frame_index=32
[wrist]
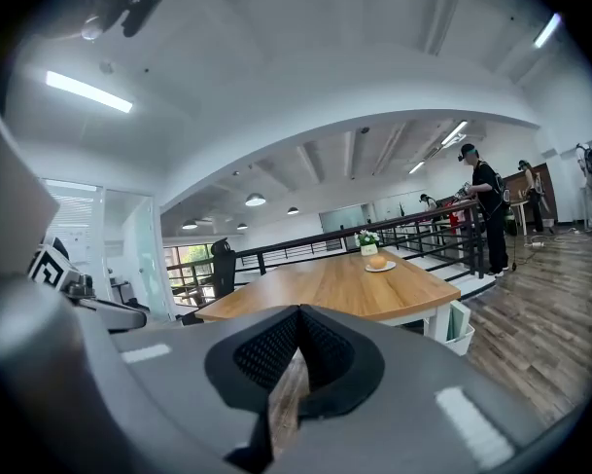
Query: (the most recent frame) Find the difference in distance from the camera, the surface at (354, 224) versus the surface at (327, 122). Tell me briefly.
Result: 5.30m more distance.
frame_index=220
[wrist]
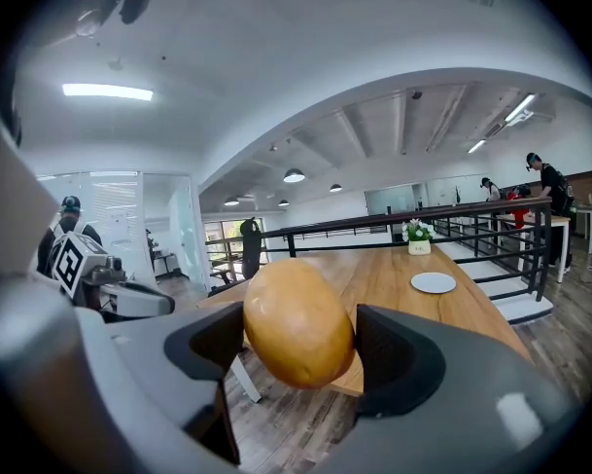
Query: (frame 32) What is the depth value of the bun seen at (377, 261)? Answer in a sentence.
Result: That's 0.67m.
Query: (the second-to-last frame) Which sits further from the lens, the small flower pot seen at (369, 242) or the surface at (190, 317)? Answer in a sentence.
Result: It would be the surface at (190, 317).
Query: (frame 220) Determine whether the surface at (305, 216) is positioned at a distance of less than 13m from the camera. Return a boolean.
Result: true
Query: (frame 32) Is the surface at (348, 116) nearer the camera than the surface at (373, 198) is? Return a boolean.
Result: true
